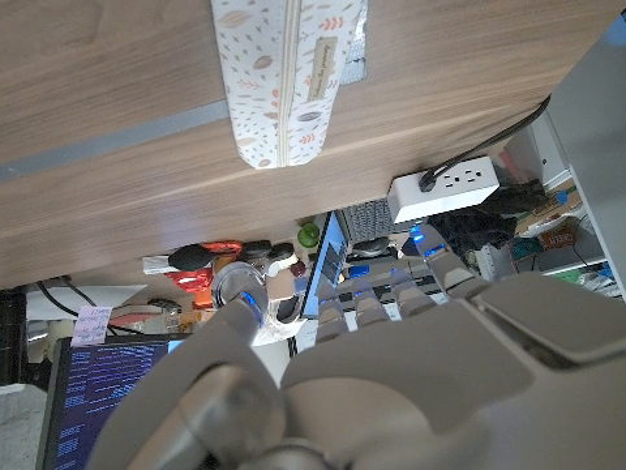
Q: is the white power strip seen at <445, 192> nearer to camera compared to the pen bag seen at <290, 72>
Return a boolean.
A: False
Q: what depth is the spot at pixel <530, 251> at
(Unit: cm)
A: 177.4 centimeters
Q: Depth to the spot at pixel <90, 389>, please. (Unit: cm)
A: 60.7 centimeters
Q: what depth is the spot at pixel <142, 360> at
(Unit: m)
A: 0.748 meters
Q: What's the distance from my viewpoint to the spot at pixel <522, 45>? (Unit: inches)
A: 9.8 inches
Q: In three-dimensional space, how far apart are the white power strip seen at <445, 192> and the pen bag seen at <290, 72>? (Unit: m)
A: 0.290 meters
